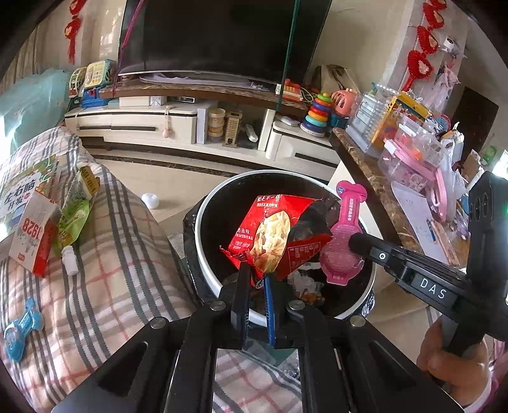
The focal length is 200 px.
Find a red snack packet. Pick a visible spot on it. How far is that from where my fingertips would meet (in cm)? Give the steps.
Where the fingertips would meet: pixel (256, 269), depth ≈ 13.1 cm
Red snack packet: pixel (283, 231), depth ≈ 11.3 cm
Ahead = object depth − fingertip depth = 11.3 − 13.1 = -1.8 cm
Right of the fingertips ≈ 1.5 cm
Down from the fingertips ≈ -2.7 cm
Total distance = √(ahead² + right² + down²) = √((-1.8)² + 1.5² + (-2.7)²) = 3.6 cm
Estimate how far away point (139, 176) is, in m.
0.921
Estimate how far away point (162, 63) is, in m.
0.794
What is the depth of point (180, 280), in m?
0.183
